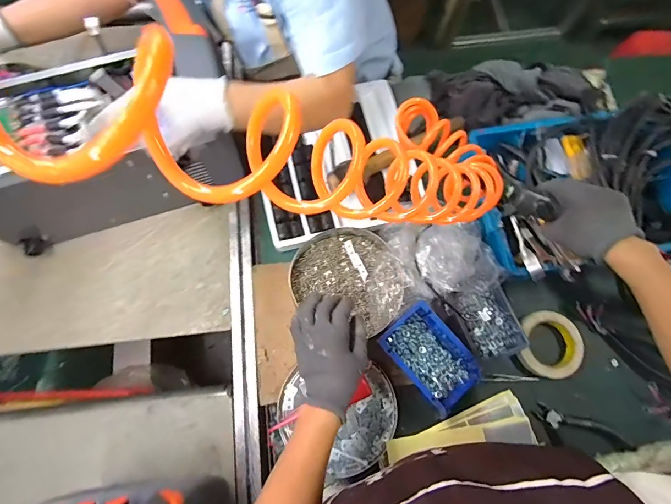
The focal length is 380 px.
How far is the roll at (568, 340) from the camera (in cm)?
65.6
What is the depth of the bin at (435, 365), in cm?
61.6
